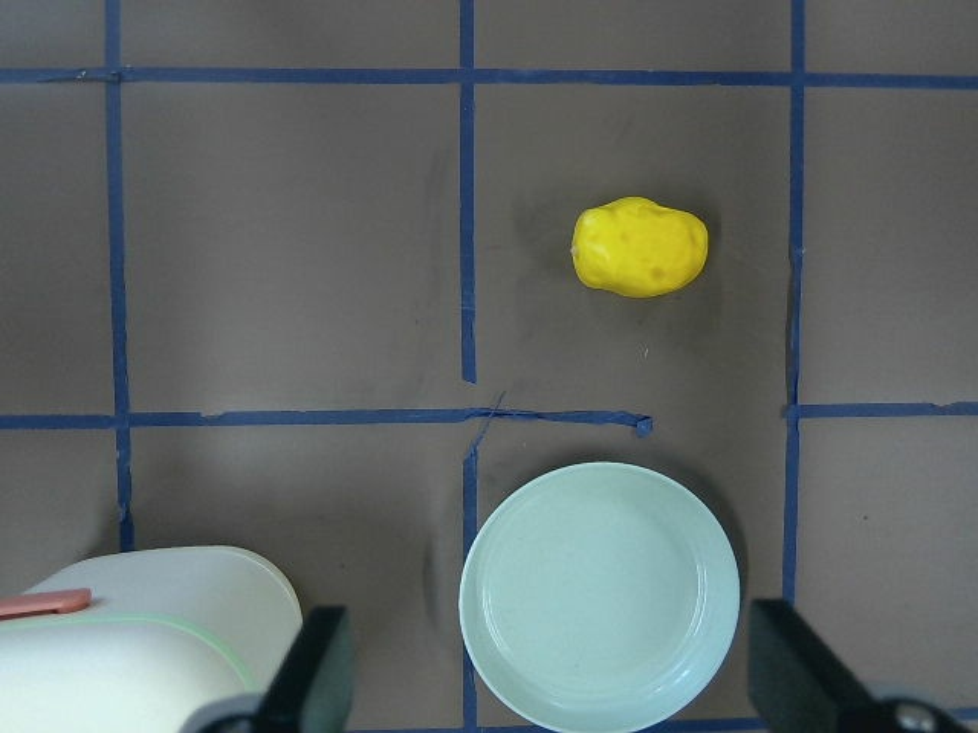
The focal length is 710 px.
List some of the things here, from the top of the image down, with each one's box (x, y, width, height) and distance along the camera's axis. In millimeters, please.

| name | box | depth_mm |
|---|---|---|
| yellow toy potato | [572, 197, 136, 101] | 456 |
| light green plate | [460, 463, 280, 270] | 515 |
| white plastic container | [0, 547, 301, 186] | 348 |

